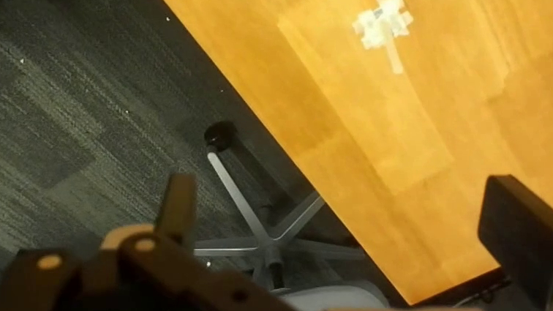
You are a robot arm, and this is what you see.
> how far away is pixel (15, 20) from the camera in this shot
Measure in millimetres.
about 1158 millimetres
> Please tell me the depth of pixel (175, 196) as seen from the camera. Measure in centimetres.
about 13.8 centimetres
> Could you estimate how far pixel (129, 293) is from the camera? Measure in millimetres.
about 112 millimetres
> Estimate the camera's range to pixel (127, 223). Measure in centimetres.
about 158.8 centimetres
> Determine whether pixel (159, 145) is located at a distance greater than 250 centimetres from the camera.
no
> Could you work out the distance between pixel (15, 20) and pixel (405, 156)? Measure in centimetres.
about 96.9 centimetres
